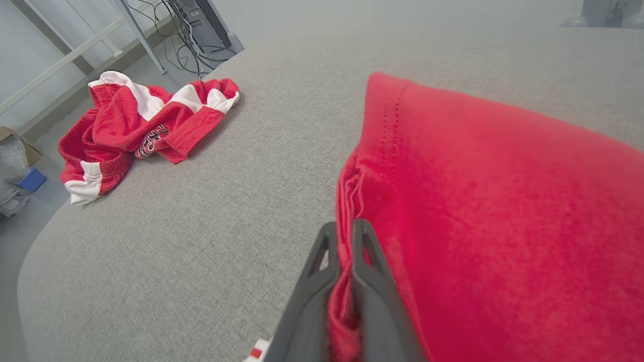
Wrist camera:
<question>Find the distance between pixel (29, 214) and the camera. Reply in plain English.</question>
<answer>Looks like 1.52 m.</answer>
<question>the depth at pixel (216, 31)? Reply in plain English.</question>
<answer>About 1.73 m from the camera.</answer>
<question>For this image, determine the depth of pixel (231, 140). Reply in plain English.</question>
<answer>Pixel (231, 140) sits about 0.29 m away.</answer>
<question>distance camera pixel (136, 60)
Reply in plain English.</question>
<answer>I'd say 2.41 m.</answer>
